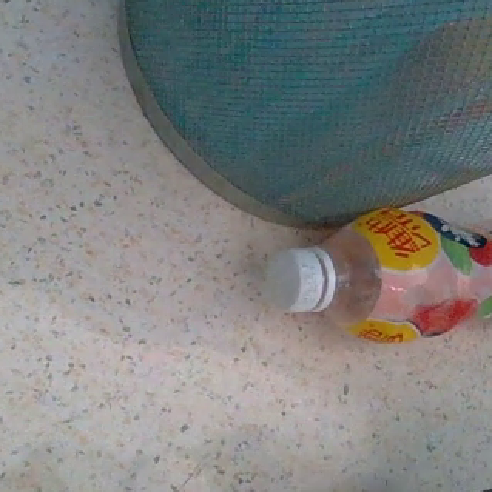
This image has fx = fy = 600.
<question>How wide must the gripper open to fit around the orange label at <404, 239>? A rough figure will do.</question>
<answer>A gripper closing on the orange label at <404, 239> needs an opening of about 4 centimeters.</answer>
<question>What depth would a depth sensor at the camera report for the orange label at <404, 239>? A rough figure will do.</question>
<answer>The camera is separated from the orange label at <404, 239> by 29 centimeters.</answer>
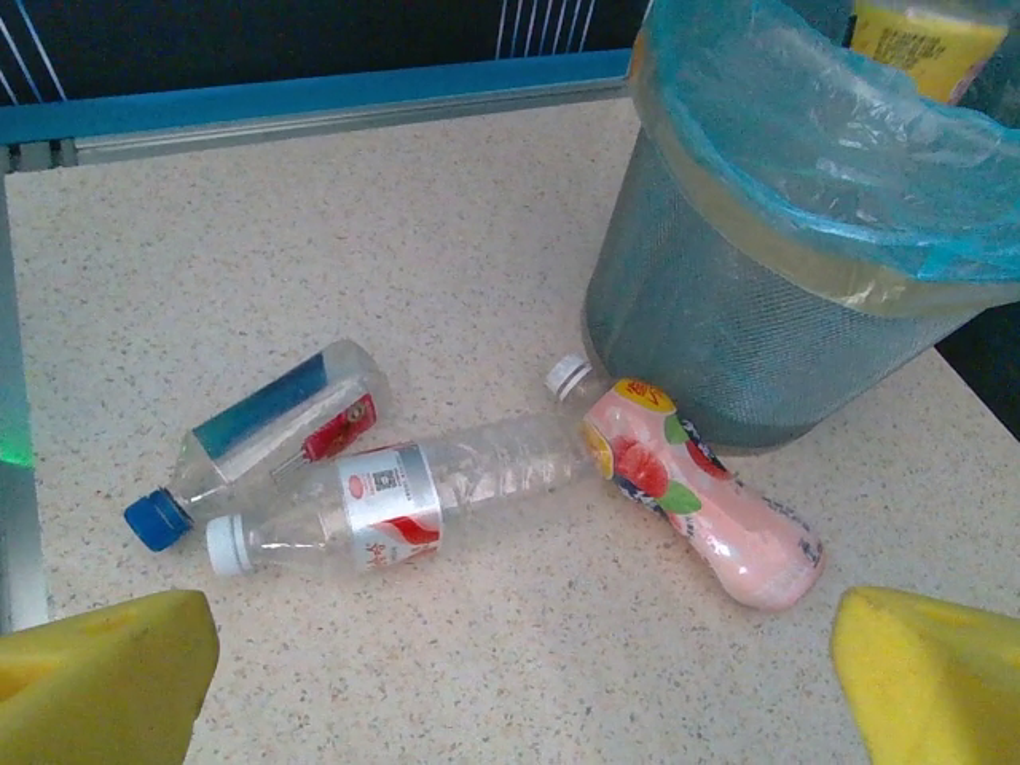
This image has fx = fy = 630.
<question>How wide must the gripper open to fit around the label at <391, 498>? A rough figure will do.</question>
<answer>A gripper closing on the label at <391, 498> needs an opening of about 5 centimeters.</answer>
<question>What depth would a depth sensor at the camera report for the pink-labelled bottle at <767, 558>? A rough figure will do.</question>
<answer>The camera is separated from the pink-labelled bottle at <767, 558> by 37 centimeters.</answer>
